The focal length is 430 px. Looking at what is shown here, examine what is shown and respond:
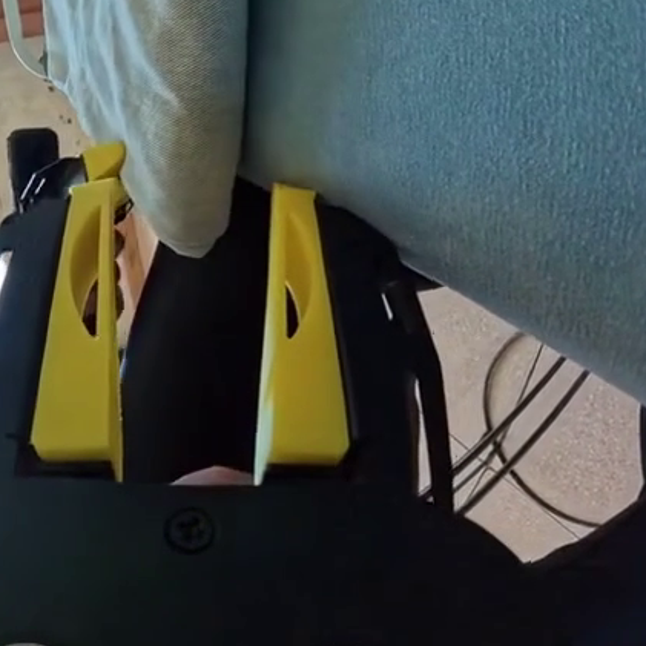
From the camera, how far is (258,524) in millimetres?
55

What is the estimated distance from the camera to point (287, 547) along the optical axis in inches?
2.12

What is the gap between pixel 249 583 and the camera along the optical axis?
5.0 cm

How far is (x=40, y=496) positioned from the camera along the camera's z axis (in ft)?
0.157

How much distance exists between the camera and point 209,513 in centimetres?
5.4

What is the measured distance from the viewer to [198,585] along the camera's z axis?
4.8cm

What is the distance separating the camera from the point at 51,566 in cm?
4.3

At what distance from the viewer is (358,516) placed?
0.195 feet

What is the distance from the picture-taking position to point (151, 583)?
0.046m
